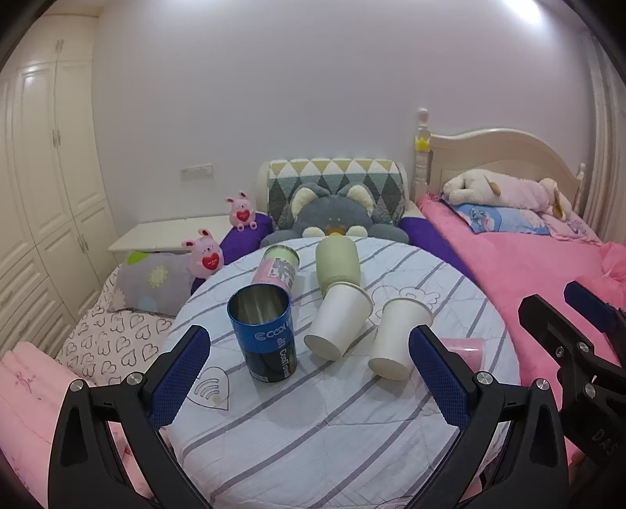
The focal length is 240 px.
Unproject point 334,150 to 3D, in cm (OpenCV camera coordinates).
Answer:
(13.9, -56.0, 117.9)

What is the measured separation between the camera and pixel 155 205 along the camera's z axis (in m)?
1.429

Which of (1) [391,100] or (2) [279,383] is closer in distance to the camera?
(2) [279,383]

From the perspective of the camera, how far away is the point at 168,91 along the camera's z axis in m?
1.015

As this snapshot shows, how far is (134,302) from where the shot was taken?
3.074 ft

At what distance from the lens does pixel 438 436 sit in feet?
0.573

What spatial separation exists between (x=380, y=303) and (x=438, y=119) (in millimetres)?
1187

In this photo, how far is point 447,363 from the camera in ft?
0.240

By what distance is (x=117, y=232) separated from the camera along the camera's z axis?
5.169 feet

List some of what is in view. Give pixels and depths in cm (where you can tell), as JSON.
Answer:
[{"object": "white wardrobe", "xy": [42, 195]}, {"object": "green cup", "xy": [338, 264], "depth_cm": 37.7}, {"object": "low white side table", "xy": [168, 234], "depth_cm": 127.1}, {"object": "pink-labelled cup", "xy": [276, 269], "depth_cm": 36.4}, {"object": "blue metal cup", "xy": [266, 336], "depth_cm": 21.8}, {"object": "grey cushion", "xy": [333, 215], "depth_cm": 98.8}]

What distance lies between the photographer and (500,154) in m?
0.999

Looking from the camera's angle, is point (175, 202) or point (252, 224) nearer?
point (252, 224)

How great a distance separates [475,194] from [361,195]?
1.944 feet

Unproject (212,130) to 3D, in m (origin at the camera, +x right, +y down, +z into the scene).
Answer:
(-0.540, -0.713, 1.155)

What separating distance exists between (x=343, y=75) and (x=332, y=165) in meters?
0.498

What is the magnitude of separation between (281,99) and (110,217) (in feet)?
5.351

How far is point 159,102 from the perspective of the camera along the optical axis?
1.050 m

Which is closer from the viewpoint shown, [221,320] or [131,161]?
[221,320]
